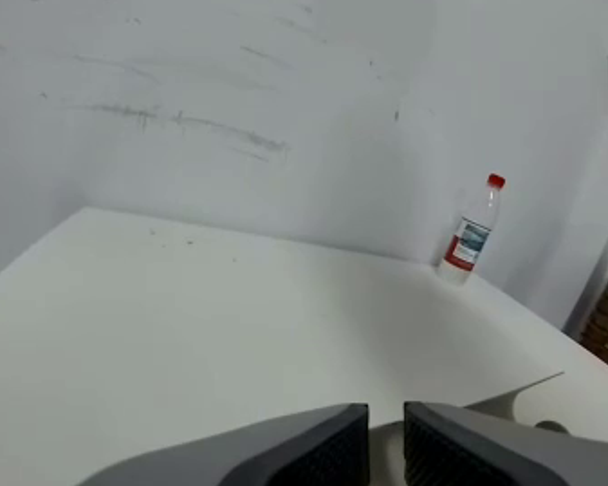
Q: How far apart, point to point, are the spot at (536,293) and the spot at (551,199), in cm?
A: 38.4 centimetres.
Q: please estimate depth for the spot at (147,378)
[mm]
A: 162 millimetres.
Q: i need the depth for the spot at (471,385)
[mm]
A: 205 millimetres.
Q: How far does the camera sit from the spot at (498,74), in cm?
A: 43.4 centimetres.
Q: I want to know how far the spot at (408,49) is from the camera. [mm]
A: 392 millimetres.
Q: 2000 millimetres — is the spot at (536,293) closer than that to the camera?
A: Yes.
